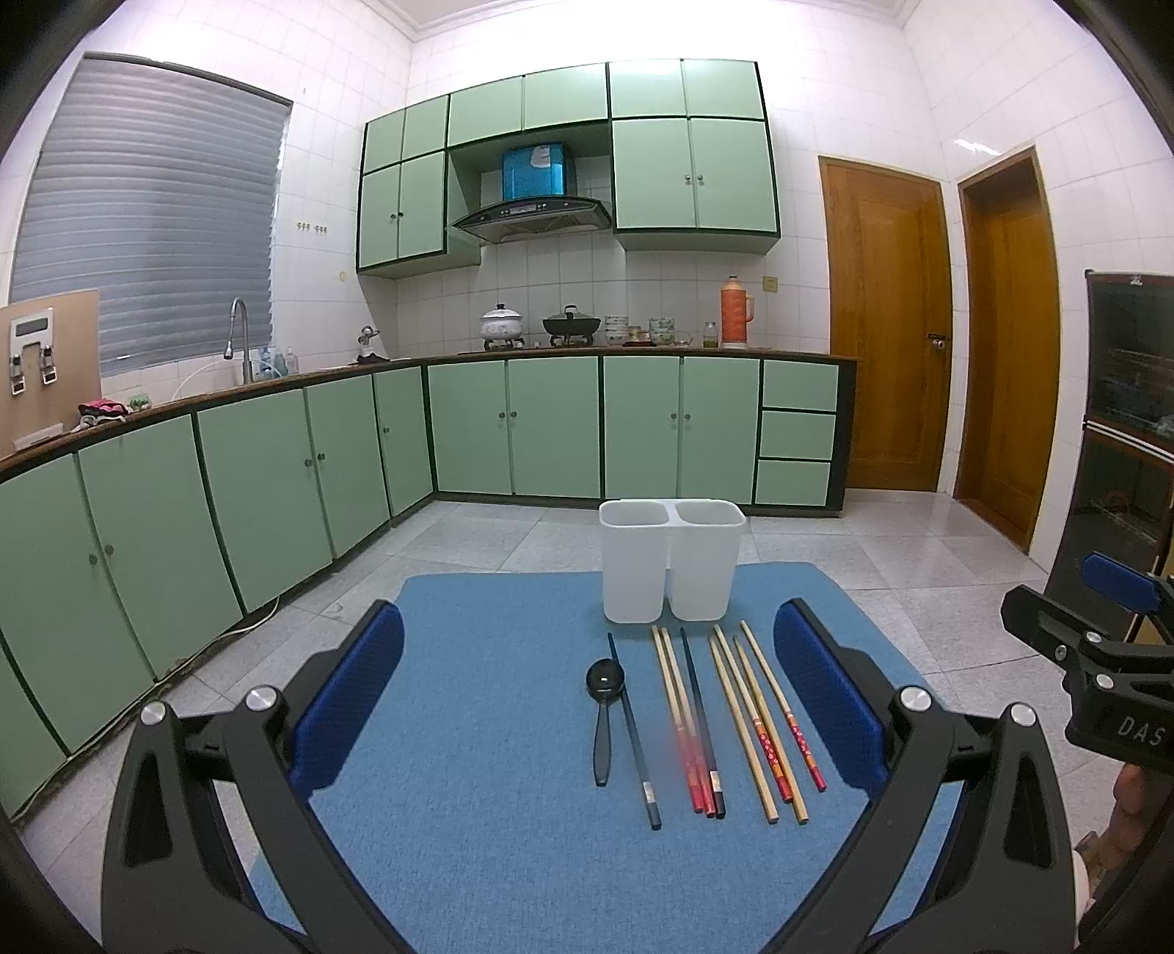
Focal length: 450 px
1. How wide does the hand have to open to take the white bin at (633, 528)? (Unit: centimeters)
~6.6 cm
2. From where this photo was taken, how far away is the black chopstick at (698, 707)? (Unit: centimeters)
~34.6 cm
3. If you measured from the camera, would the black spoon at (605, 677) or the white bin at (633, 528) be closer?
The black spoon
